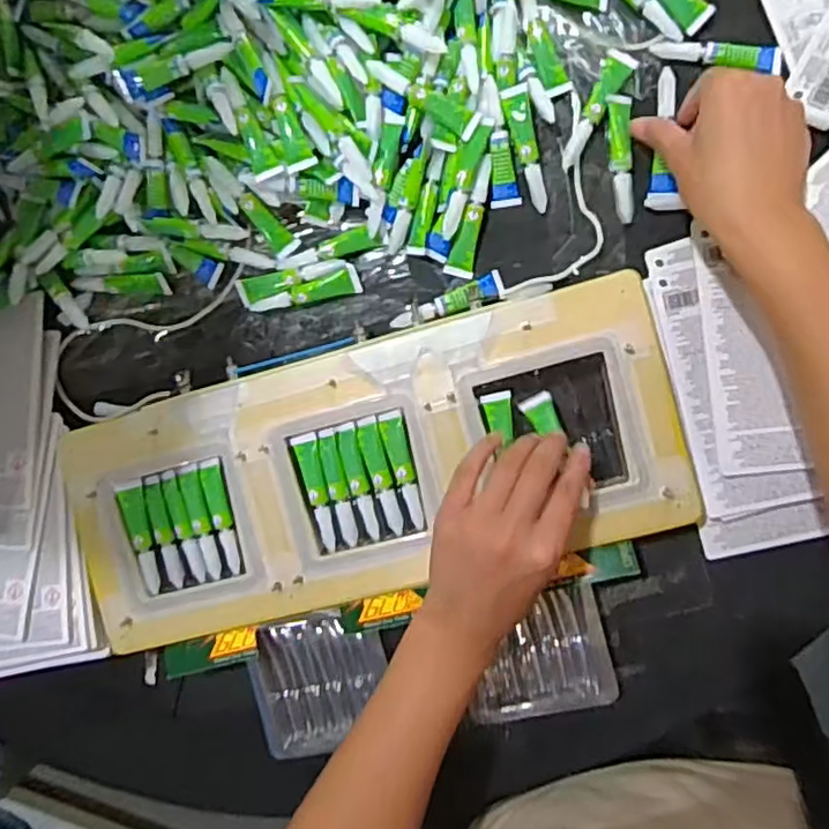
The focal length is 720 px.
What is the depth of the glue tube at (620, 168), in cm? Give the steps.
Opposite edges: (619, 95), (622, 223)
Real size ≈ 8.6 cm
Size in the image = √((622 − 619)² + (223 − 95)²) = 128 px
Distance from the camera = focal length × real size / size in the image = 720 × 8.6 / 128 = 48.4 cm
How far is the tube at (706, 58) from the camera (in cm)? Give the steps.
Opposite edges: (650, 46), (781, 61)
Real size ≈ 8.6 cm
Size in the image = √((781 − 650)² + (61 − 46)²) = 132 px
Distance from the camera = focal length × real size / size in the image = 720 × 8.6 / 132 = 46.9 cm
